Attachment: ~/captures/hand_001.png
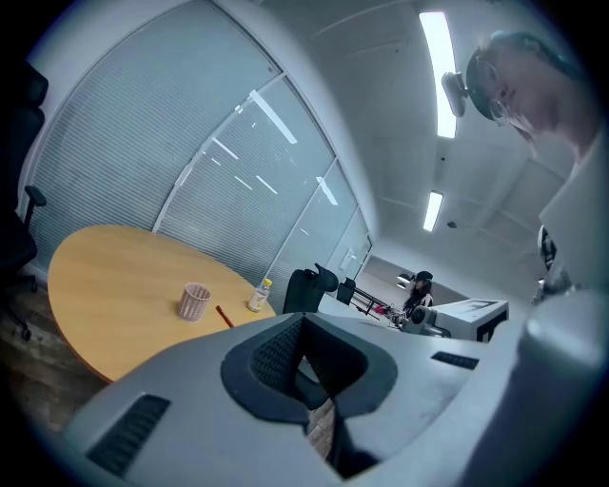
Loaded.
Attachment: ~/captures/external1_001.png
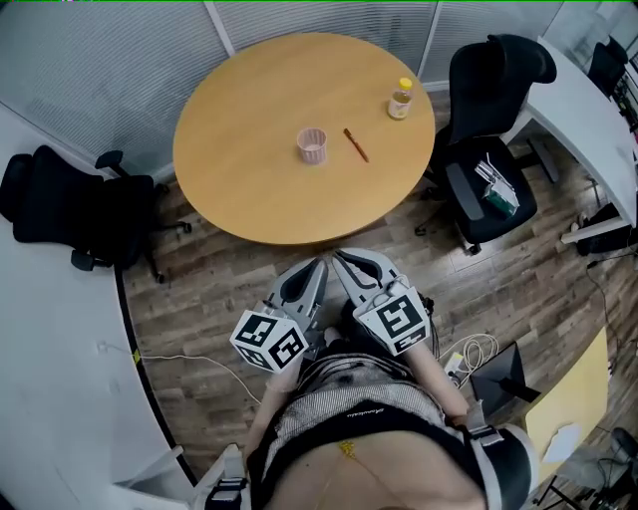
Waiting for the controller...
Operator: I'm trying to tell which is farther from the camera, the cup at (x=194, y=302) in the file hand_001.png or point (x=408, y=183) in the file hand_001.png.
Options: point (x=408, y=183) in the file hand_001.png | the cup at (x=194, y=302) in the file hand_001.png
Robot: point (x=408, y=183) in the file hand_001.png
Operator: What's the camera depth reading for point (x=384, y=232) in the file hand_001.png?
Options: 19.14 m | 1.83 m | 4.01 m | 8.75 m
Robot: 4.01 m
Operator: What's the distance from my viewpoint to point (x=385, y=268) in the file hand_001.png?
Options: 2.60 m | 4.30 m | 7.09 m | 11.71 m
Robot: 4.30 m
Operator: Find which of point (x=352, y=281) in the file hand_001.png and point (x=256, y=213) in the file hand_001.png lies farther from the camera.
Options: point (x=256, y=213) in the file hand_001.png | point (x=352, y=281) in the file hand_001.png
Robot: point (x=352, y=281) in the file hand_001.png
